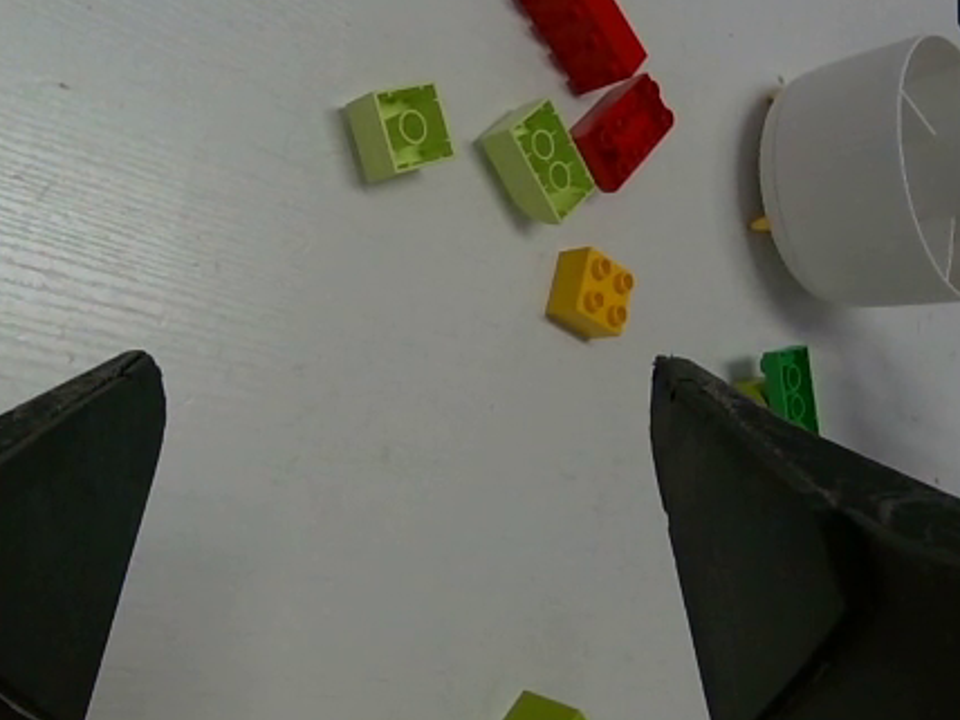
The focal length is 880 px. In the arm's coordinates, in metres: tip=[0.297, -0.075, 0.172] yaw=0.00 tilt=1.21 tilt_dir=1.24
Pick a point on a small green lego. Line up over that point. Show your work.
Small green lego: at (398, 124)
Going straight down, the gripper lands at: (79, 408)
Gap right in the image ~ 0.100 m
Gap up in the image ~ 0.108 m
Image right, in the arm's axes = (cos(yaw), sin(yaw)) = (cos(0.00), sin(0.00)) = (1.000, 0.000)
Image up, in the arm's axes = (-sin(yaw), cos(yaw)) = (0.000, 1.000)
Move = gap right * image right + gap up * image up = 0.100 * (1.000, 0.000) + 0.108 * (0.000, 1.000) = (0.100, 0.108) m
Goal = tip + move = (0.297, -0.075) + (0.100, 0.108) = (0.397, 0.033) m
Length of the move = sqrt(0.100**2 + 0.108**2) = 0.147 m
Lined up already (within 0.02 m)? 0.147 >= 0.02, so no
